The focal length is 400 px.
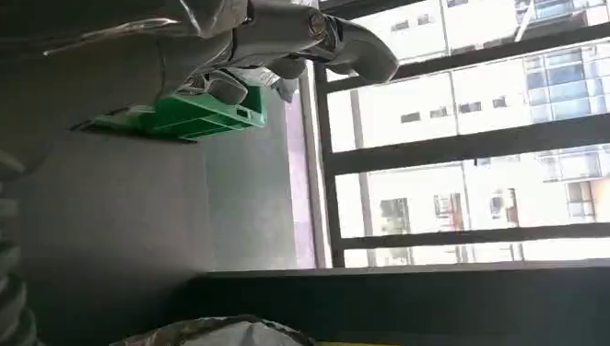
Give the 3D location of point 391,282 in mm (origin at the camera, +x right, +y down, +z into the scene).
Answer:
(74, 95, 343)

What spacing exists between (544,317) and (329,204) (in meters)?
3.204

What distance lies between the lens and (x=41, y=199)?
0.272 metres

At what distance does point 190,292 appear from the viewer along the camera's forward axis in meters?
0.424

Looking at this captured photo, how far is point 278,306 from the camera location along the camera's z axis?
0.379m

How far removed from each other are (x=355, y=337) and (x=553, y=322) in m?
0.155

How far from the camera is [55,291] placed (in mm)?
276

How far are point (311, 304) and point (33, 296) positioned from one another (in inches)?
8.68

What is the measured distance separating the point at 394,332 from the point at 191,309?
0.216 meters

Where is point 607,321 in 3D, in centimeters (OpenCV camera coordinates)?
(21.4, 10.5, 27.9)

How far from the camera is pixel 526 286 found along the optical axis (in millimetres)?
301

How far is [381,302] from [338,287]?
0.134 feet

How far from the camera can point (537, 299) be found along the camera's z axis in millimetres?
297

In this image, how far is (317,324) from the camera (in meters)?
0.363

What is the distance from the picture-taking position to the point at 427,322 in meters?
0.327

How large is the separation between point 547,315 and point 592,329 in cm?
2.8

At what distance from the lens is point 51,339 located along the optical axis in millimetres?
268

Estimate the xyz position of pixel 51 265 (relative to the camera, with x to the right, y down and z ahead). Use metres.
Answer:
(-0.180, 0.065, 0.274)
